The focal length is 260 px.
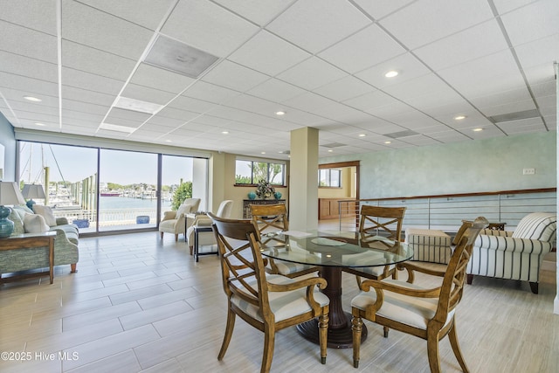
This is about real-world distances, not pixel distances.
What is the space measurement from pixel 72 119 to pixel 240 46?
4.13 metres

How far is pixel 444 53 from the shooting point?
2.36 metres

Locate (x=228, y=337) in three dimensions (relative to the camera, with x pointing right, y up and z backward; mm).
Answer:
(-361, -1068, -1842)

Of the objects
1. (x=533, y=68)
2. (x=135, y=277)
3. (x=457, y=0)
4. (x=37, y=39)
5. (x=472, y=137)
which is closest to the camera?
(x=457, y=0)

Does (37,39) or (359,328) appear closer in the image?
(359,328)

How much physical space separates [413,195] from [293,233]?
548cm

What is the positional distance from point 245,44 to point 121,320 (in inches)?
106

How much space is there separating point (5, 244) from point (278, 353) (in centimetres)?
347

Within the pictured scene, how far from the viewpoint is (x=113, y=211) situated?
694 centimetres

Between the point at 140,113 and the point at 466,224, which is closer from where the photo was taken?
the point at 466,224

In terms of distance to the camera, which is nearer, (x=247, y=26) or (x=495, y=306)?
(x=247, y=26)

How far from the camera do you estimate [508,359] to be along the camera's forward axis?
1.85 meters

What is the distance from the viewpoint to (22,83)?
309 centimetres

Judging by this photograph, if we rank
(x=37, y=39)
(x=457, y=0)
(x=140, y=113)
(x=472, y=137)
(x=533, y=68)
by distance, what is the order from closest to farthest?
(x=457, y=0)
(x=37, y=39)
(x=533, y=68)
(x=140, y=113)
(x=472, y=137)

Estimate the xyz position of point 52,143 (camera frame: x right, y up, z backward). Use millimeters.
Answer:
(-5111, 965, -5879)

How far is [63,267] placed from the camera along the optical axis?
396cm

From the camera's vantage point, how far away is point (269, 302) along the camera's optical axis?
1657 millimetres

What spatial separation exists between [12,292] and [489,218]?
8.68 metres

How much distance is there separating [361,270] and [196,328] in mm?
1527

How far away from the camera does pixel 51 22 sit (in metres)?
1.96

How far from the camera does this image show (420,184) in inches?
283

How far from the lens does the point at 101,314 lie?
247 centimetres

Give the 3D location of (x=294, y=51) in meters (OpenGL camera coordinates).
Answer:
(0.14, 1.22, -2.35)
